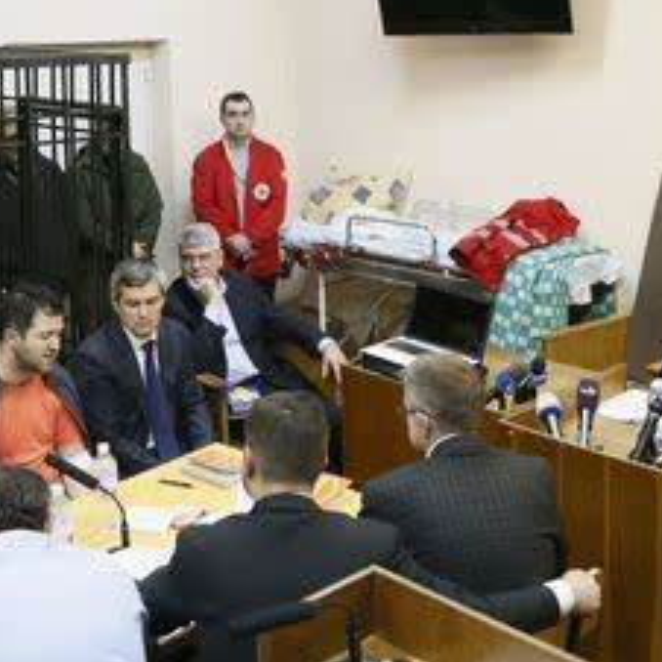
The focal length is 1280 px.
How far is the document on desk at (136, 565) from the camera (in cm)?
286.9
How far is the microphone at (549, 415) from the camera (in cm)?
373.6
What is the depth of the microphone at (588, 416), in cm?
366.4
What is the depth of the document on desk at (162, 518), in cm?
308.8
